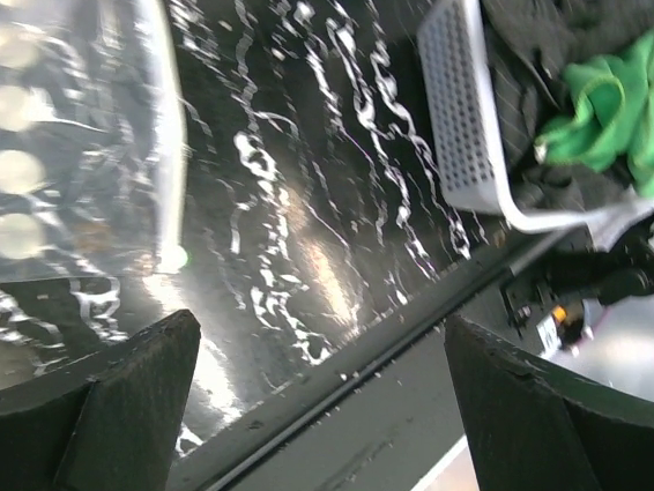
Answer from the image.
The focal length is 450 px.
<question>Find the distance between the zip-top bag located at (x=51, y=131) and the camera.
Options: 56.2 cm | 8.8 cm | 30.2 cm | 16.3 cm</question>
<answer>30.2 cm</answer>
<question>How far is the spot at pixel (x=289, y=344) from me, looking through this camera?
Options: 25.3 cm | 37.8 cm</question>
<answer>37.8 cm</answer>
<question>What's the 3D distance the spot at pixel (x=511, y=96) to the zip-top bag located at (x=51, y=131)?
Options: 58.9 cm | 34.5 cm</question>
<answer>34.5 cm</answer>
